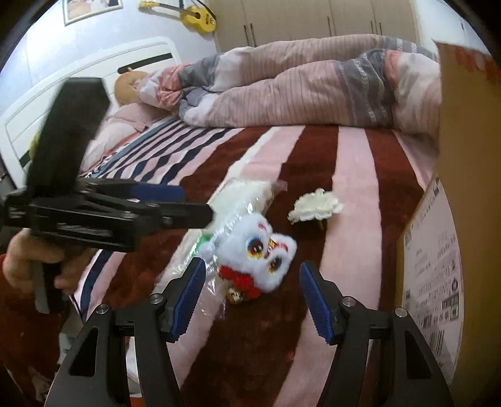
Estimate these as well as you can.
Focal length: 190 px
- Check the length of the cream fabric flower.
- Approximately 5.3 cm.
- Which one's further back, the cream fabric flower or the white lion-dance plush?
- The more distant is the cream fabric flower.
